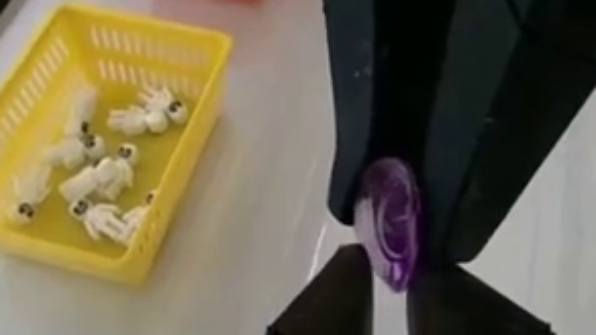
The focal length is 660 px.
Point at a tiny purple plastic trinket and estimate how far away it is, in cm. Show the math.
Location: (386, 211)
Opposite edges: (387, 158), (387, 282)
Apparent size = 282 - 158 = 124 px
Real size ≈ 1.9 cm
Depth = focal length · real size / apparent size = 660 · 1.9 / 124 = 10.1 cm
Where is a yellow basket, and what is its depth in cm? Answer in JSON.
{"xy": [109, 50], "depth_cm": 40.7}
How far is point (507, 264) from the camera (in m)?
0.361
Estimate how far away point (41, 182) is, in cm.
37.6
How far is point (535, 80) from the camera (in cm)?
8.8
